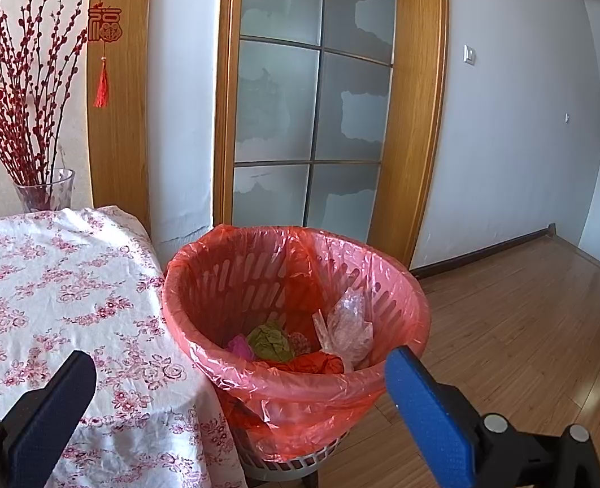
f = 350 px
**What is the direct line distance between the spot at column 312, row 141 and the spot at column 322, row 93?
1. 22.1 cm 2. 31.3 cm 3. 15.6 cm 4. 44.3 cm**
1

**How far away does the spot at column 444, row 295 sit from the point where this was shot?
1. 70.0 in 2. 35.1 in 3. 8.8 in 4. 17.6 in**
1

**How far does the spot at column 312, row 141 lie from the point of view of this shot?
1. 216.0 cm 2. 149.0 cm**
2

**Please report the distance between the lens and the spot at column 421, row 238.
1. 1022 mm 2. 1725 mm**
2

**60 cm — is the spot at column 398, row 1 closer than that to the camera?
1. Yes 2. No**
2

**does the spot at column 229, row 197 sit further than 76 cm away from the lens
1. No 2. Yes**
2

